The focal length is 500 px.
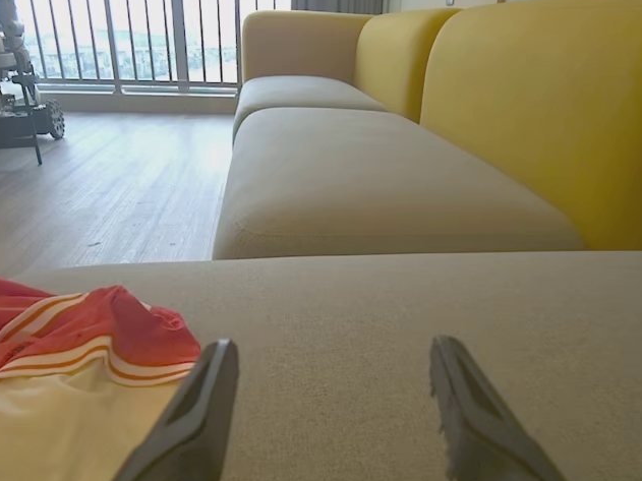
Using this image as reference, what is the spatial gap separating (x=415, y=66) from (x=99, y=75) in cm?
292.2

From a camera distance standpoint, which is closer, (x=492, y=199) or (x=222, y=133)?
(x=492, y=199)

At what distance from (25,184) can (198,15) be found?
2.290 m

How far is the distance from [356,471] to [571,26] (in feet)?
3.139

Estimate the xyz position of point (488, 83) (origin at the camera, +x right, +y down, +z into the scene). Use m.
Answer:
(0.402, -0.370, 1.230)

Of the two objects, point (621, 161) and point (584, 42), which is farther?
point (584, 42)

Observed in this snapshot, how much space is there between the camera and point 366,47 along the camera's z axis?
258.2 cm

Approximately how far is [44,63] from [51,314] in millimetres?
4159

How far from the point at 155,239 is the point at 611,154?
4.116ft

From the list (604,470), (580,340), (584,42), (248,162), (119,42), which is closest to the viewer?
(604,470)

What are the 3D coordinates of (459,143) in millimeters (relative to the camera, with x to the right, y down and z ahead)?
(377, -259, 1383)

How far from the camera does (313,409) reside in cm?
29.2

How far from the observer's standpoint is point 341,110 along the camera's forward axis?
66.90 inches

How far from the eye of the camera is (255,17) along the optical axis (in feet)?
9.509

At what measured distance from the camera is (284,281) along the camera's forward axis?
0.456 m

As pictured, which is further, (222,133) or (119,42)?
(119,42)

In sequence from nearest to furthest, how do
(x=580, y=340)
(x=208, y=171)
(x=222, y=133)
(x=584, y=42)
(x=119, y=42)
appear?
1. (x=580, y=340)
2. (x=584, y=42)
3. (x=208, y=171)
4. (x=222, y=133)
5. (x=119, y=42)

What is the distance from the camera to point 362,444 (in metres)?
0.266

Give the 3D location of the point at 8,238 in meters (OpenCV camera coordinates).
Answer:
(-0.952, -0.006, 1.534)

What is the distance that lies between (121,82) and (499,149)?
348.4 cm

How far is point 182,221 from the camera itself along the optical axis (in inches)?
67.56

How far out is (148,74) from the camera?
3934 millimetres

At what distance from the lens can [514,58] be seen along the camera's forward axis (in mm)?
1118
